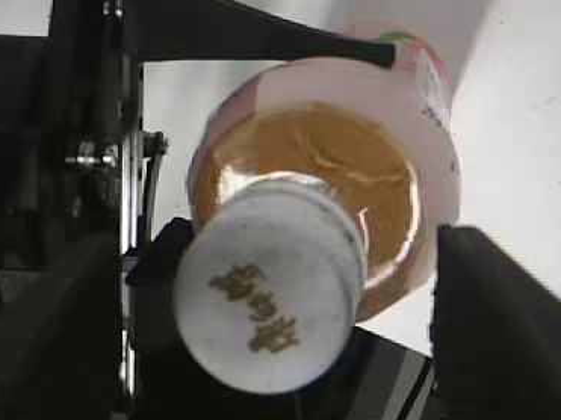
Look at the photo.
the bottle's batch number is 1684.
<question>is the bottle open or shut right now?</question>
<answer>shut, cap on</answer>
<question>From where this photo was taken, how far away is the bottle at [404, 118]? Use a full sentence.</question>
<answer>The distance between the camera and the bottle at [404, 118] comes out to 0.155m.</answer>
<question>what is distance of the spot at pixel [495, 49] to the camera
Use a full sentence.</question>
<answer>The distance between the camera and the spot at pixel [495, 49] comes out to 0.304m.</answer>
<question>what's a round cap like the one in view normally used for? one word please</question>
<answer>sealing</answer>
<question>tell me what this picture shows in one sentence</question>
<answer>a close-up of a bottle with a white cap marked with gold characters and a pink and amber-brown body, with black gripper parts around it and a pale surface behind.</answer>
<question>In three-dimensional space, how far apart are the spot at pixel [469, 24] and the bottle at [404, 118]? Use a full sentence.</question>
<answer>The vector from the spot at pixel [469, 24] to the bottle at [404, 118] has a length of 0.167m.</answer>
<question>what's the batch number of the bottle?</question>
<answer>the bottle's batch number is 1684.</answer>
